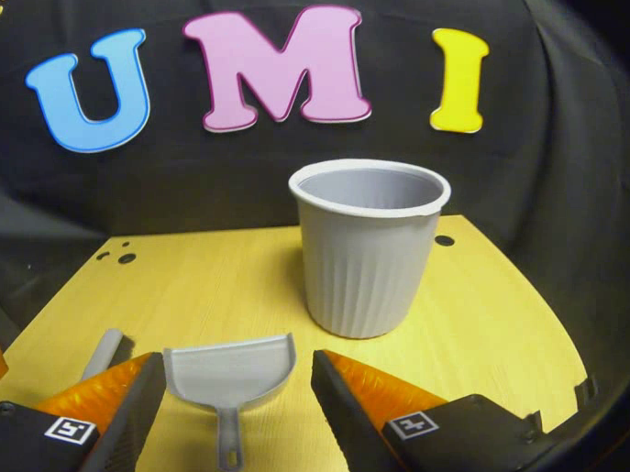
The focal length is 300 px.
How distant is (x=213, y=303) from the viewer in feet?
1.754

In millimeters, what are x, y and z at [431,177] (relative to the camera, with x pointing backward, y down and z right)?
(-430, -100, 188)

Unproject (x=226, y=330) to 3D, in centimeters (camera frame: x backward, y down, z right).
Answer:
(-46.9, 18.8, -14.5)

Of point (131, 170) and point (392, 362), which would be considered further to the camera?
point (131, 170)

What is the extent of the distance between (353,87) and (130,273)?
0.732 metres

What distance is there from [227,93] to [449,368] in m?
0.702

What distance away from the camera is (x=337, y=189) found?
0.512m

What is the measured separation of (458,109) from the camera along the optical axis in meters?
0.624

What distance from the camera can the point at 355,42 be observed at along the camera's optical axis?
49.7 centimetres

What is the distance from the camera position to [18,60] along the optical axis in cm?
29.0

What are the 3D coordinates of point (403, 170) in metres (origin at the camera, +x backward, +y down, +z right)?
(-0.481, -0.122, 0.158)

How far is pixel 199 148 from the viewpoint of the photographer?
605 mm

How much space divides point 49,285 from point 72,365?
1.844 feet

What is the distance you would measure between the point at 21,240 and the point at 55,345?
0.506 meters

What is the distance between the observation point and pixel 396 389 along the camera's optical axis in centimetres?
11.0

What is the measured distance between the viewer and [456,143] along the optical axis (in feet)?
2.250

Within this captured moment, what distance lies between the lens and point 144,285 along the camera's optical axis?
579mm

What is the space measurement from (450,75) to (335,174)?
457 millimetres

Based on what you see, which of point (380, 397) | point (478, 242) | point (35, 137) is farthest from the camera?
point (478, 242)

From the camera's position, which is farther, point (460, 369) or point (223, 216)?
point (223, 216)

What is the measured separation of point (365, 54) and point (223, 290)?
0.653 m

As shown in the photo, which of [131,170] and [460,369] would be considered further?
[131,170]

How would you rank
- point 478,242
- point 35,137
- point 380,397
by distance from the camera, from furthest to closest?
point 478,242 > point 35,137 > point 380,397
